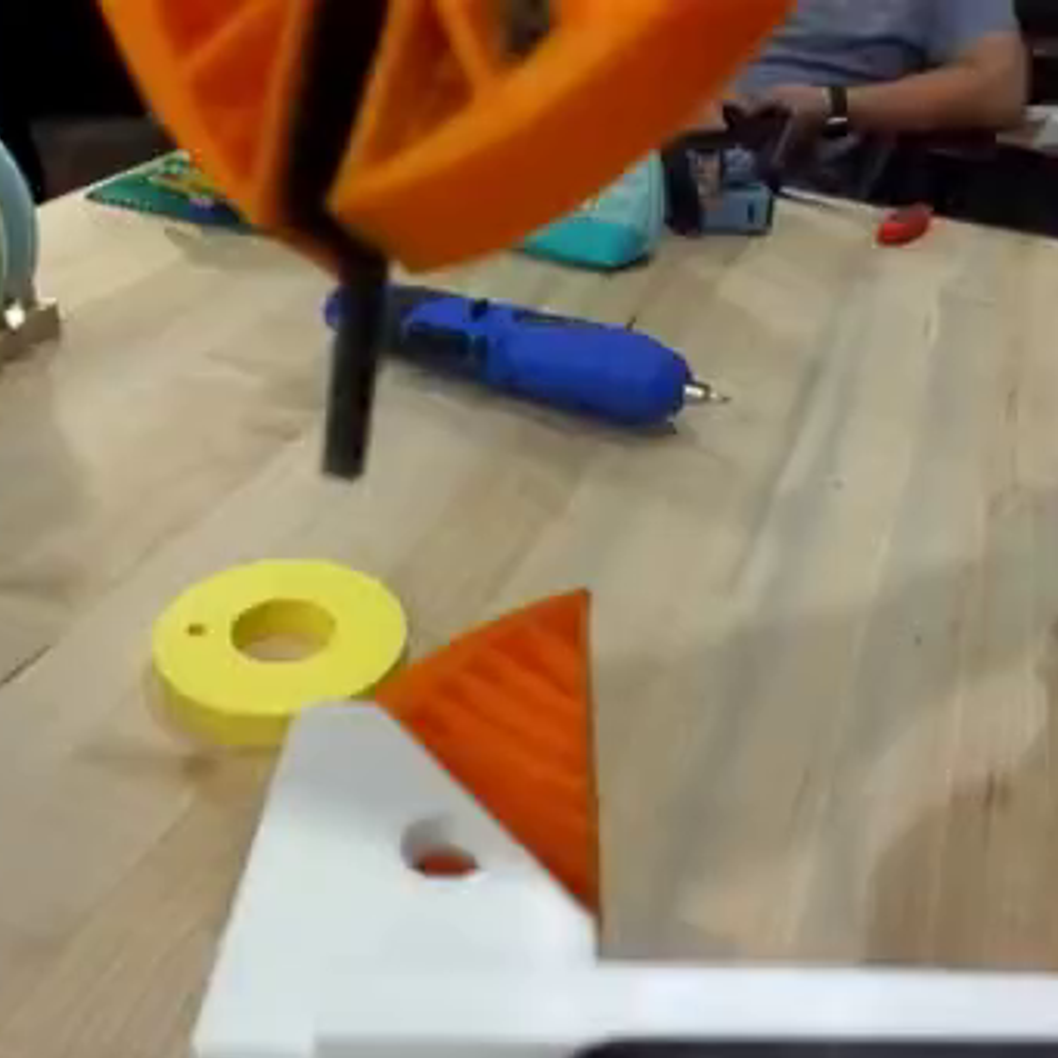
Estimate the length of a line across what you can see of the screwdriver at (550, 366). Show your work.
True size ≈ 4.5 cm
Edge pixels: (542, 401), (563, 317)
Size in the image = √((563 - 542)² + (401 - 317)²) = 87 px
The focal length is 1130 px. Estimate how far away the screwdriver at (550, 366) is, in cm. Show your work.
Depth = focal length · true size / size in the image = 1130 · 4.5 / 87 = 58.4 cm
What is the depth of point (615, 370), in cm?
56.8
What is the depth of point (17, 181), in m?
0.56
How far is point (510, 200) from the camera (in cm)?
10.0
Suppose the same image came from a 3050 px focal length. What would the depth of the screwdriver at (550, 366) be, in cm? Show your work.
Depth = focal length · true size / size in the image = 3050 · 4.5 / 87 = 157.8 cm
